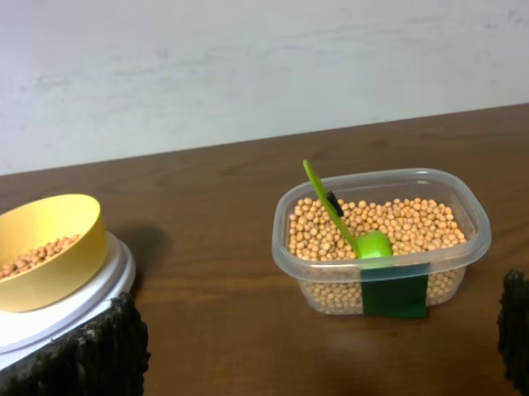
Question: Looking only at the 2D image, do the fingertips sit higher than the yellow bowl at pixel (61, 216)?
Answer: Nope

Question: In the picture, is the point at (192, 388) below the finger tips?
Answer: Yep

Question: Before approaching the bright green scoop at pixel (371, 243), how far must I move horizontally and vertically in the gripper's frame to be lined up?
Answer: Right by 4.6 cm; down by 7.6 cm

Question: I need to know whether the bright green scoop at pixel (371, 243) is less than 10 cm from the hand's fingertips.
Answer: Nope

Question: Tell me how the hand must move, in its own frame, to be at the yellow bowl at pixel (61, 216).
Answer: Left by 25.0 cm; down by 9.4 cm; forward by 23.9 cm

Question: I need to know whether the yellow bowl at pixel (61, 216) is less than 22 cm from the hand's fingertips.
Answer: Nope

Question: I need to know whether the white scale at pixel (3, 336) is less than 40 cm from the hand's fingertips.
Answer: Yep

